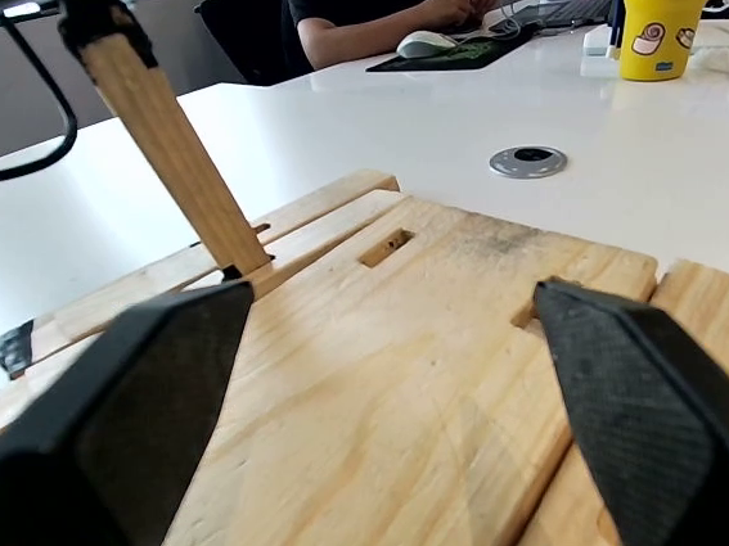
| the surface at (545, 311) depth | 92 millimetres. |
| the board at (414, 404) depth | 123 millimetres. |
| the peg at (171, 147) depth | 180 millimetres. |
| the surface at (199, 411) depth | 77 millimetres. |
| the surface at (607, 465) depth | 67 millimetres. |
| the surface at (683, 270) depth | 152 millimetres. |
